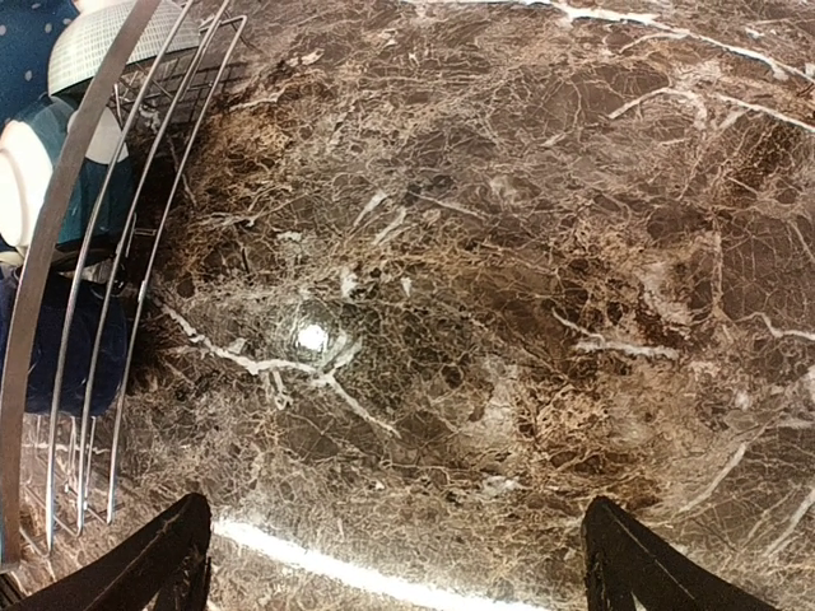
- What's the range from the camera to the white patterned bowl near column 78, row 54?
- Relative to the camera, the white patterned bowl near column 78, row 54 sits at a depth of 6.8 inches.
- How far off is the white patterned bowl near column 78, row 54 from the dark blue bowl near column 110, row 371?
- The distance from the dark blue bowl near column 110, row 371 to the white patterned bowl near column 78, row 54 is 7.4 inches.
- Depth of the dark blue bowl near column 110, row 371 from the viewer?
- The image puts the dark blue bowl near column 110, row 371 at a depth of 8.7 inches.
